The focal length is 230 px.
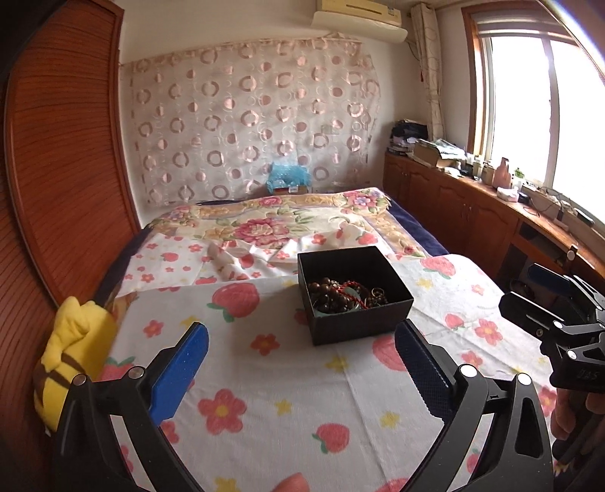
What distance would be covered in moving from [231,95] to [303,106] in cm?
62.6

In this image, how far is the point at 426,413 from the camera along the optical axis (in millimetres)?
185

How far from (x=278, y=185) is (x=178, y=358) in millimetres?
1999

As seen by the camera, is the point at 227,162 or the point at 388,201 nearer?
the point at 388,201

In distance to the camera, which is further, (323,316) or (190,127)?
(190,127)

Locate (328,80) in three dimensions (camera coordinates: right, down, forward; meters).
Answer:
(0.226, -1.540, 1.581)

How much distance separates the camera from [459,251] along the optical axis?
135.2cm

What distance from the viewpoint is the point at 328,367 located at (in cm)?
24.9

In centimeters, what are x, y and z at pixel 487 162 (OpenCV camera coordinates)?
(143.9, -73.8, 126.4)

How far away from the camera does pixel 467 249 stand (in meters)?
1.28

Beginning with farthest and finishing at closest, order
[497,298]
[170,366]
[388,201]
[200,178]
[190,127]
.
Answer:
[200,178]
[190,127]
[388,201]
[497,298]
[170,366]

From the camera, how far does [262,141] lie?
1.82 metres

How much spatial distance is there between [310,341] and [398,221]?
107.6 cm

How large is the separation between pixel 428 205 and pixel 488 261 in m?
0.68

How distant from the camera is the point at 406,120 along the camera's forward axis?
1720 millimetres

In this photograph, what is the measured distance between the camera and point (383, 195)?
1.38 metres

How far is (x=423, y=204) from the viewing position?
1670 millimetres
